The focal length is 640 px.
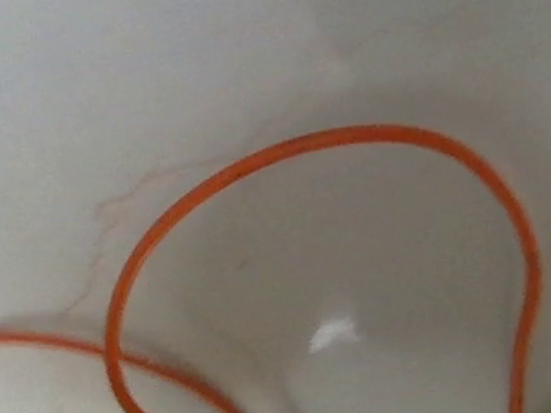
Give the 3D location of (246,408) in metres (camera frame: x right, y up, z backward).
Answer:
(-0.004, -0.031, -0.098)

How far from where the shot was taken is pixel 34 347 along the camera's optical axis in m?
0.10

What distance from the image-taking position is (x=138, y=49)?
0.08 meters

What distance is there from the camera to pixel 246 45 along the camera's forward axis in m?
0.08

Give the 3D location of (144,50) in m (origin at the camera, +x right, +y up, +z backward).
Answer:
(-0.016, 0.019, -0.080)

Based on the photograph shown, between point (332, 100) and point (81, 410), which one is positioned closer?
point (332, 100)

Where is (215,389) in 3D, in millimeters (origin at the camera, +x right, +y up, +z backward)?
(-9, -28, -98)

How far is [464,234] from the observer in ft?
0.26

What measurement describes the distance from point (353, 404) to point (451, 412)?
0.01 meters

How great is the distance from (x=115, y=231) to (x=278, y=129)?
29 millimetres

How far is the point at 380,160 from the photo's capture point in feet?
0.25

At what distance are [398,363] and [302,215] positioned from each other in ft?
0.08

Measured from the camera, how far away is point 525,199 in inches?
2.94

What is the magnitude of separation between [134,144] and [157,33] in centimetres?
1.5

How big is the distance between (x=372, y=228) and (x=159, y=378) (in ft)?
0.14

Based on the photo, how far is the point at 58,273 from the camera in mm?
96

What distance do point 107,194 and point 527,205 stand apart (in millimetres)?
55

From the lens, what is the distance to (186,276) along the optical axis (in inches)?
3.58

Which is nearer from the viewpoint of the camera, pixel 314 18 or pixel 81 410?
pixel 314 18

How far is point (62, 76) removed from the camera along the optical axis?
84 mm
